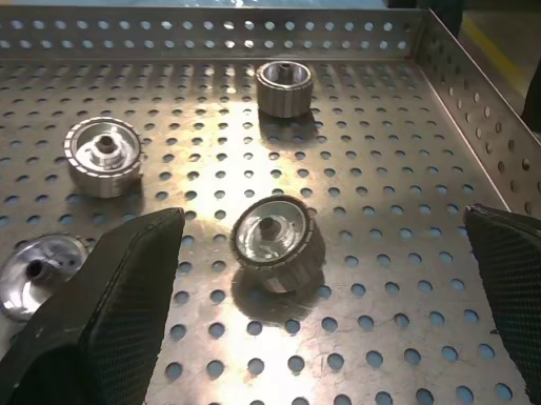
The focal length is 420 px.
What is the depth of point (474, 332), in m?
0.165
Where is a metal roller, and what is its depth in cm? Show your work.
Location: (284, 81)
Opposite edges: (284, 61), (284, 117)
Span in the image = 117 − 61 = 56 px
Actual span ≈ 3.6 cm
Distance from the camera = focal length × actual span ÷ span in the image = 420 × 3.6 ÷ 56 = 27.0 cm
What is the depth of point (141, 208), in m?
0.209
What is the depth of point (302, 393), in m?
0.148
